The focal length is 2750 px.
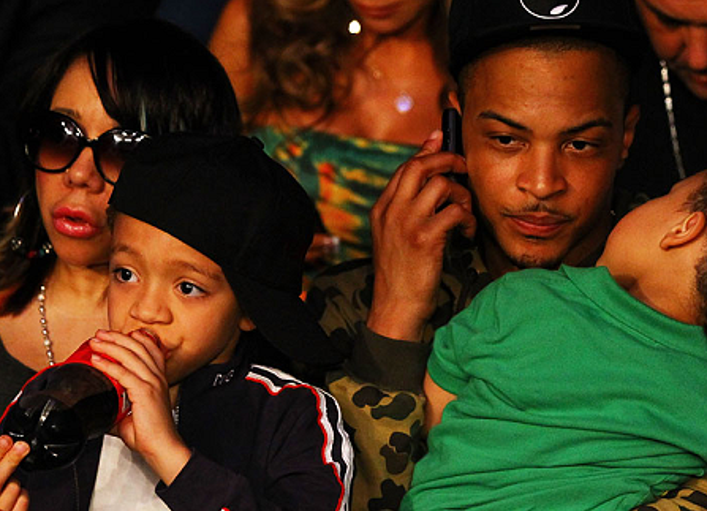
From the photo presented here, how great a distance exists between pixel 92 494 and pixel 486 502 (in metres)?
0.61

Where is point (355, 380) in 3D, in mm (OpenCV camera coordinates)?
(3, 209, 4603)

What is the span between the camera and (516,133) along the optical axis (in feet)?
15.2

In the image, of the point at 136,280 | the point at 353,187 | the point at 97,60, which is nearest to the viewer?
the point at 136,280

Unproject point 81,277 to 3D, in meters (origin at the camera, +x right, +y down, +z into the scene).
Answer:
(-0.50, 0.04, 5.05)

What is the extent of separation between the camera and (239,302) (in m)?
4.26

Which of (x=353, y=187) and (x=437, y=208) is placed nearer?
(x=437, y=208)

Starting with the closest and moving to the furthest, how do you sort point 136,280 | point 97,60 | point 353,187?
point 136,280
point 97,60
point 353,187

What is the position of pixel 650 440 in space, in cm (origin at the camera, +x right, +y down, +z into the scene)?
(46, 28, 424)

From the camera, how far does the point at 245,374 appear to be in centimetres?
436

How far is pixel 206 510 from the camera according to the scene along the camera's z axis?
381cm

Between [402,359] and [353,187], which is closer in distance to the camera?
[402,359]

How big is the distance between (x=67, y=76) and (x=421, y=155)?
2.22 ft

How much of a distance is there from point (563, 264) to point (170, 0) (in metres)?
6.02

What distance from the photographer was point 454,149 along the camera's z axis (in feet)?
16.2

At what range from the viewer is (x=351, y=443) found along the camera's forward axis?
14.8 feet

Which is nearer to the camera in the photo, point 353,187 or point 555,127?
point 555,127

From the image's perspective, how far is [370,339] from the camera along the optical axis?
4.59 meters

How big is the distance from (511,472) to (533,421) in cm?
9

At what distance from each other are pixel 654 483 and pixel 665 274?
0.34 m

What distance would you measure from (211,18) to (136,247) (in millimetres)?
6084

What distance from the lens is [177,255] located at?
4.12 metres

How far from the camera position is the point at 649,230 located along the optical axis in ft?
14.6
